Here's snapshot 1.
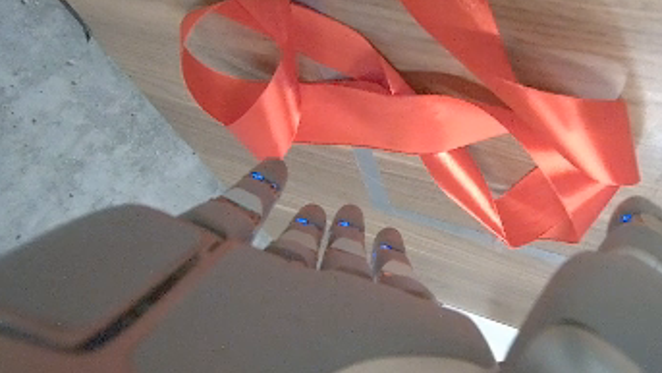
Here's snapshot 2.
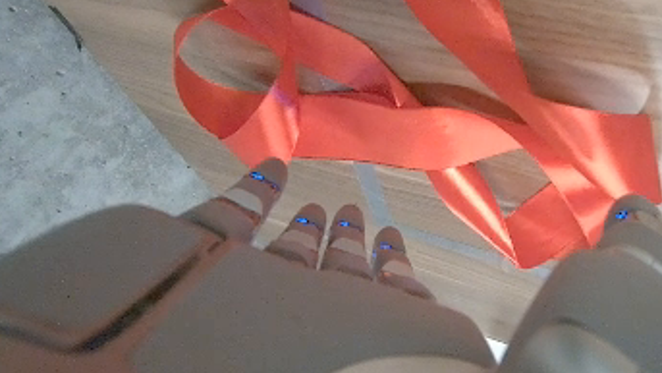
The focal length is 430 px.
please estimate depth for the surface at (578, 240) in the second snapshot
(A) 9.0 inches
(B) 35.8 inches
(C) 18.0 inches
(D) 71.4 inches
(A)

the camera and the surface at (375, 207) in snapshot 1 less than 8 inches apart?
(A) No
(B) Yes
(A)

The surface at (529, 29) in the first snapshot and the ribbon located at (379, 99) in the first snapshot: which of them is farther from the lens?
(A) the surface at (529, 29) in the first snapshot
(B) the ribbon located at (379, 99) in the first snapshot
(B)

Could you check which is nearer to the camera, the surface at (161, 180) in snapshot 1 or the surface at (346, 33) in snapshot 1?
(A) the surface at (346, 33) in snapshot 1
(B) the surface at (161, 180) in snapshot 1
(A)

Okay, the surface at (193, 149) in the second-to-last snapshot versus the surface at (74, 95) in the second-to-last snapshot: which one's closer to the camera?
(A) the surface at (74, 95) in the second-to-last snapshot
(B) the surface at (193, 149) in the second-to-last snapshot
(A)

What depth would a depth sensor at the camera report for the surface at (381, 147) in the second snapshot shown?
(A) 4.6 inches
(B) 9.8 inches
(B)

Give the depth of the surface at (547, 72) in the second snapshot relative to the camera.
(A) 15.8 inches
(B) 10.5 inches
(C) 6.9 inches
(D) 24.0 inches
(C)

